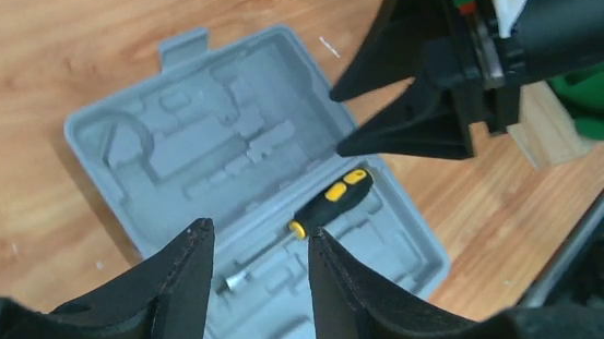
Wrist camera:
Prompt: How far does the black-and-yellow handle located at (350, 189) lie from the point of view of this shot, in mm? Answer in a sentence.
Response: The black-and-yellow handle located at (350, 189) is at a depth of 326 millimetres.

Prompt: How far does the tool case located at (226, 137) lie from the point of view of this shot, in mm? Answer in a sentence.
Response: The tool case located at (226, 137) is at a depth of 313 millimetres.

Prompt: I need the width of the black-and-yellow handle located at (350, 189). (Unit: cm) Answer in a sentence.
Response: A gripper closing on the black-and-yellow handle located at (350, 189) needs an opening of about 2.2 centimetres.

